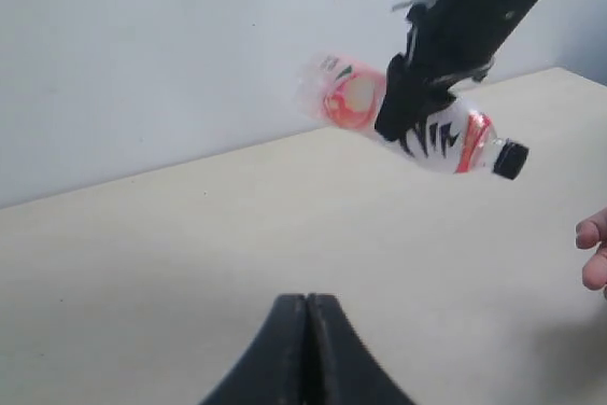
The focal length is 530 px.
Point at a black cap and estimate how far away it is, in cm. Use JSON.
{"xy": [512, 158], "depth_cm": 37.5}
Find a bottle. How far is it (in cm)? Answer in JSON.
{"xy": [454, 140], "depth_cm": 37.5}
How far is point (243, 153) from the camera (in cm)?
71.1
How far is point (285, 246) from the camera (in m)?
0.560
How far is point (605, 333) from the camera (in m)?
0.479
